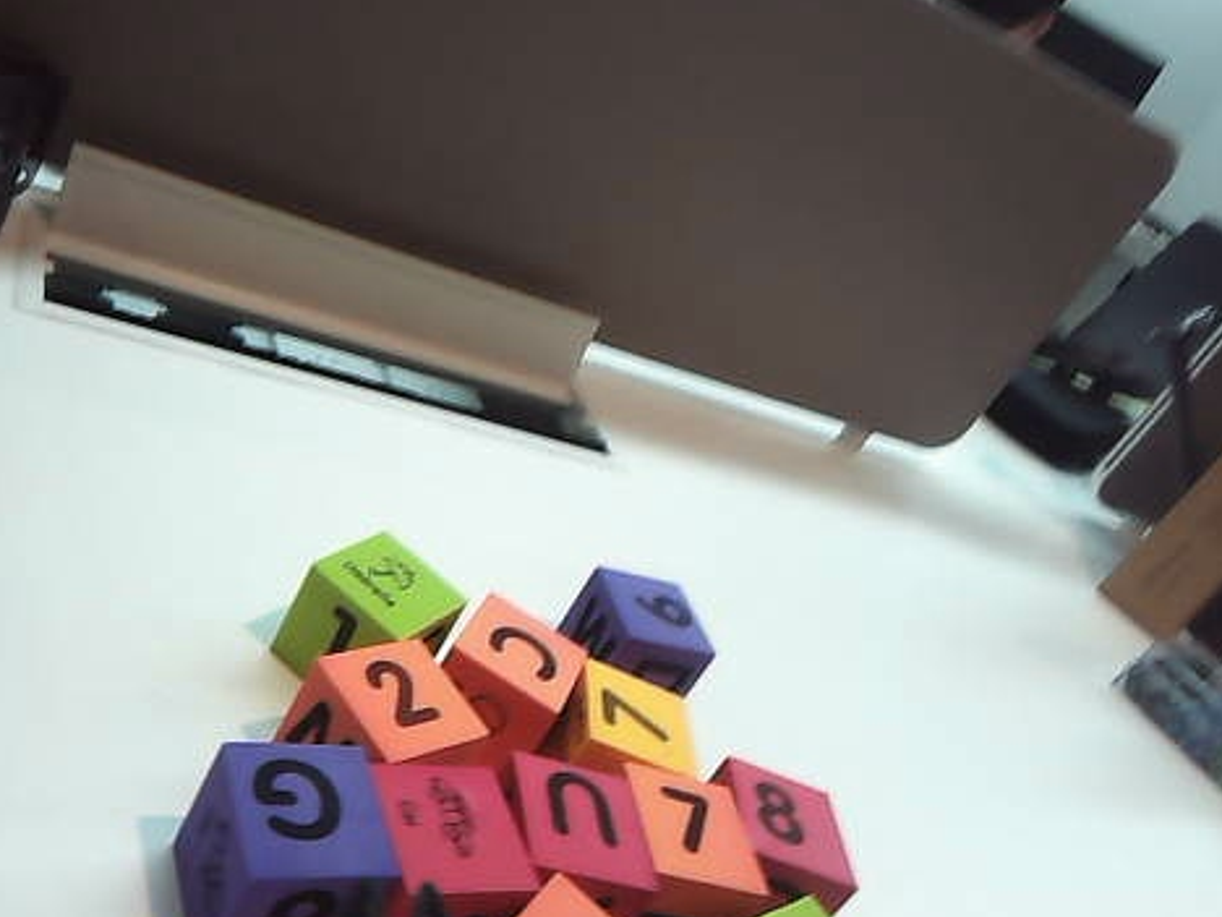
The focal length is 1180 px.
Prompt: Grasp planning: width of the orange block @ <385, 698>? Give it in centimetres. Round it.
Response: 6

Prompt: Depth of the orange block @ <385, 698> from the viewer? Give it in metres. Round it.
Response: 0.43

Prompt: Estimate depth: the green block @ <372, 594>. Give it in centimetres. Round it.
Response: 48

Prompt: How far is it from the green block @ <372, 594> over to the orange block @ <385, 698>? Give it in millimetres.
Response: 59

